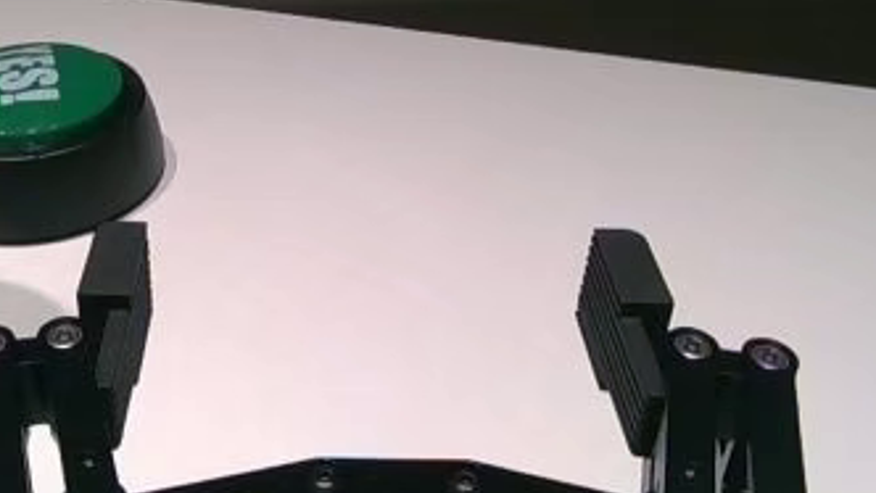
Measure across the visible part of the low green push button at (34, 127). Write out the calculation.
Physical size: about 7.0 cm
Endpoints: (34, 43), (34, 243)
Size in the image = 243 - 43 = 200 px
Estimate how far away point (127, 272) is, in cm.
16.3
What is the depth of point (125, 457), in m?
0.26
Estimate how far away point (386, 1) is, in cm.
100.4
